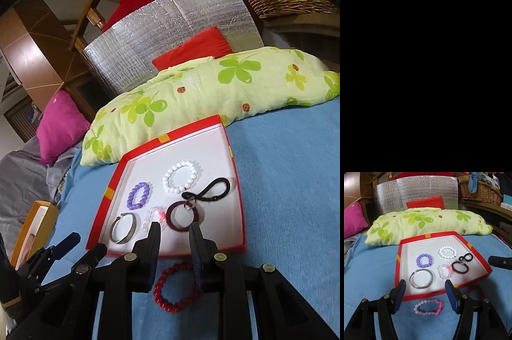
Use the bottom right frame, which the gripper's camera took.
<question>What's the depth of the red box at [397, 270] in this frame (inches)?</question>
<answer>I'd say 8 inches.</answer>
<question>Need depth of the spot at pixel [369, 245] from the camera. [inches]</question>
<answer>About 15 inches.</answer>
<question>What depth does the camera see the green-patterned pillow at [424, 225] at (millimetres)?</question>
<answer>353 millimetres.</answer>
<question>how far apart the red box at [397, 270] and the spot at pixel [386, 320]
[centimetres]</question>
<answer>The distance is about 18 centimetres.</answer>
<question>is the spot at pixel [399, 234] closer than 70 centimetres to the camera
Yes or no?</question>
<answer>Yes.</answer>
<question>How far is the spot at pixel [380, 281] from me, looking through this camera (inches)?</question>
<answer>Depth: 8 inches.</answer>
